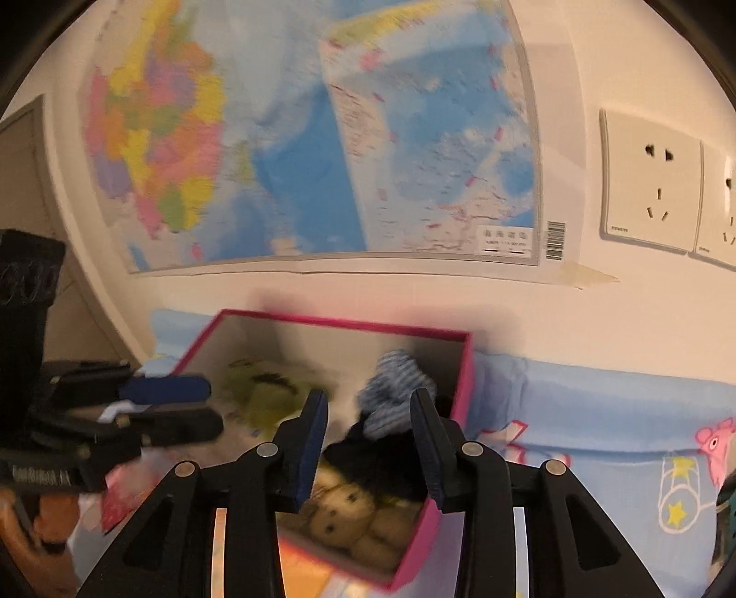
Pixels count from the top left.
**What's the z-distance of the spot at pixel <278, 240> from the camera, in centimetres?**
Relative to the camera, the spot at pixel <278, 240> sits at a depth of 26.4 centimetres.

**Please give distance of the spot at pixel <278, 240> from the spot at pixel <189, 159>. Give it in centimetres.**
A straight line from the spot at pixel <278, 240> to the spot at pixel <189, 159> would be 15.9 centimetres long.

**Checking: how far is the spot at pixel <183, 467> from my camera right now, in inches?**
The range from the camera to the spot at pixel <183, 467> is 2.5 inches.

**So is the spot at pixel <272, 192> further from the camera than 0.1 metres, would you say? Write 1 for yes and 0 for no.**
1

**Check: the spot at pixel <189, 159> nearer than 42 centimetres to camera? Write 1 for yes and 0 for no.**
1

